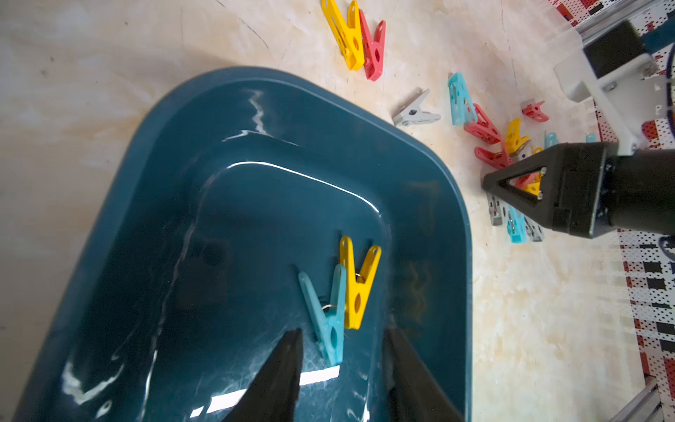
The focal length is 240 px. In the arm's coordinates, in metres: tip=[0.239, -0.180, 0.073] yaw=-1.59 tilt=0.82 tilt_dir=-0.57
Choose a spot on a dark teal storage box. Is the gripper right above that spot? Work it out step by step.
Dark teal storage box: pixel (219, 110)
Going straight down, the gripper lands at: (293, 314)
Offset right in the picture ≈ -0.052 m
Offset up in the picture ≈ 0.087 m
Picture right, in the arm's axes = (cos(yaw), sin(yaw)) = (cos(-1.59), sin(-1.59)) = (-0.019, -1.000)
Picture up, in the arm's axes = (-sin(yaw), cos(yaw)) = (1.000, -0.019)
Move = offset right × picture right + offset up × picture up = -0.052 × (-0.019, -1.000) + 0.087 × (1.000, -0.019) = (0.088, 0.050) m
Goal = tip + move = (0.239, -0.180) + (0.088, 0.050) = (0.327, -0.130) m
Length of the move = √(0.088² + 0.050²) = 0.101 m
Lined up (within 0.02 m)? 0.101 ≥ 0.02, so no
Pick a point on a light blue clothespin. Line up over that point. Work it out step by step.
Light blue clothespin: pixel (326, 318)
Going straight down, the gripper lands at: (293, 314)
Offset right in the picture ≈ 0.017 m
Offset up in the picture ≈ -0.002 m
Picture right, in the arm's axes = (cos(yaw), sin(yaw)) = (cos(-1.59), sin(-1.59)) = (-0.019, -1.000)
Picture up, in the arm's axes = (-sin(yaw), cos(yaw)) = (1.000, -0.019)
Move = offset right × picture right + offset up × picture up = 0.017 × (-0.019, -1.000) + (-0.002) × (1.000, -0.019) = (-0.002, -0.017) m
Goal = tip + move = (0.239, -0.180) + (-0.002, -0.017) = (0.237, -0.197) m
Length of the move = √((-0.002)² + (-0.017)²) = 0.017 m
Lined up already (within 0.02 m)? 0.017 < 0.02, so yes
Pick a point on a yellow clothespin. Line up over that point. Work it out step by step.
Yellow clothespin: pixel (360, 285)
Going straight down, the gripper lands at: (293, 314)
Offset right in the picture ≈ 0.042 m
Offset up in the picture ≈ 0.016 m
Picture right, in the arm's axes = (cos(yaw), sin(yaw)) = (cos(-1.59), sin(-1.59)) = (-0.019, -1.000)
Picture up, in the arm's axes = (-sin(yaw), cos(yaw)) = (1.000, -0.019)
Move = offset right × picture right + offset up × picture up = 0.042 × (-0.019, -1.000) + 0.016 × (1.000, -0.019) = (0.015, -0.042) m
Goal = tip + move = (0.239, -0.180) + (0.015, -0.042) = (0.254, -0.222) m
Length of the move = √(0.015² + (-0.042)²) = 0.045 m
Lined up already (within 0.02 m)? 0.045 ≥ 0.02, so no
